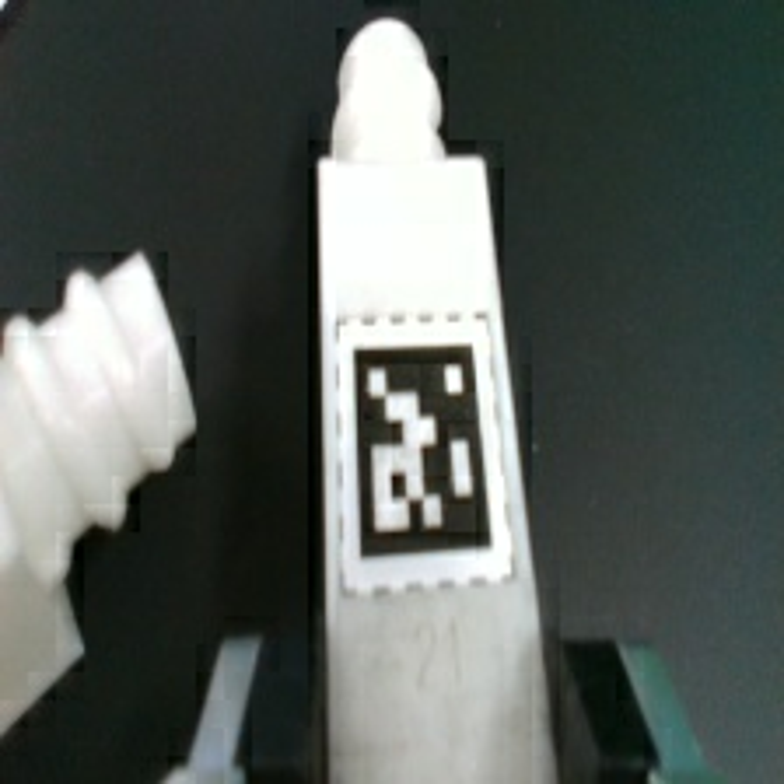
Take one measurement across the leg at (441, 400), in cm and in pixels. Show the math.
Physical size ≈ 2.7 cm
Edge pixels: (323, 403), (509, 399)
Size in the image = √((509 − 323)² + (403 − 399)²) = 186 px
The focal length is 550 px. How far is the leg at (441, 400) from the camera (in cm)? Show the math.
Depth = focal length × physical size ÷ size in the image = 550 × 2.7 ÷ 186 = 8.0 cm
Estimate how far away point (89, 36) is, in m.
0.131
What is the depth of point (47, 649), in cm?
8.6
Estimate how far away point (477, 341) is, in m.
0.082
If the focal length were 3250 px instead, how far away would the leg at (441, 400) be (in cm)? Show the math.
Depth = focal length × physical size ÷ size in the image = 3250 × 2.7 ÷ 186 = 47.2 cm
